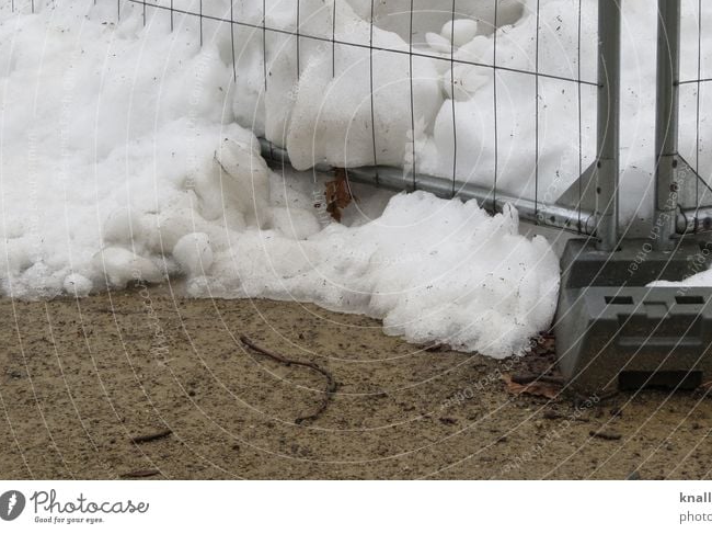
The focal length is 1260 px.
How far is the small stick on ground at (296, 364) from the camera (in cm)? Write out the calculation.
Opposite edges: (245, 335), (305, 424)
Physical size: about 28.3 cm
Apparent size = sqrt((305 - 245)^2 + (424 - 335)^2) = 107 px
Depth = focal length * physical size / apparent size = 1260 * 28.3 / 107 = 333.3 cm
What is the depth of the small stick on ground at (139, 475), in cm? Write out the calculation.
Opposite edges: (119, 477), (160, 473)
Physical size: about 9.2 cm
Apparent size = sqrt((160 - 119)^2 + (477 - 473)^2) = 41 px
Depth = focal length * physical size / apparent size = 1260 * 9.2 / 41 = 282.7 cm
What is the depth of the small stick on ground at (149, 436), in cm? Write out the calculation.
Opposite edges: (131, 442), (172, 432)
Physical size: about 9.9 cm
Apparent size = sqrt((172 - 131)^2 + (442 - 432)^2) = 42 px
Depth = focal length * physical size / apparent size = 1260 * 9.9 / 42 = 297.0 cm
